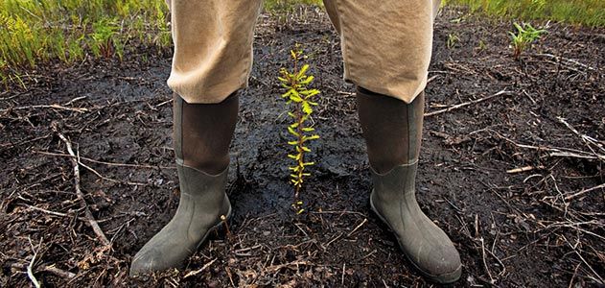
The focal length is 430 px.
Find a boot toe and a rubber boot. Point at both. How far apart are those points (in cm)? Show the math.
Boot toe: at (441, 265), depth ≈ 89.2 cm
Rubber boot: at (399, 183), depth ≈ 95.0 cm
Difference across the image ≈ 17.8 cm
Depth difference = 95.0 − 89.2 = 5.8 cm
Distance = √(difference across the image² + depth difference²) = √(17.8² + 5.8²) = 18.7 cm
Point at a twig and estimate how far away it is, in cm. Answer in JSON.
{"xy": [104, 163], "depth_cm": 121.8}
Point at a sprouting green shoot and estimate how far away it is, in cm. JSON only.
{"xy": [299, 117], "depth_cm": 95.0}
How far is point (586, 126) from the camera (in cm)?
137.8
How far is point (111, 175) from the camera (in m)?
1.19
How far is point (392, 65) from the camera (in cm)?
75.1
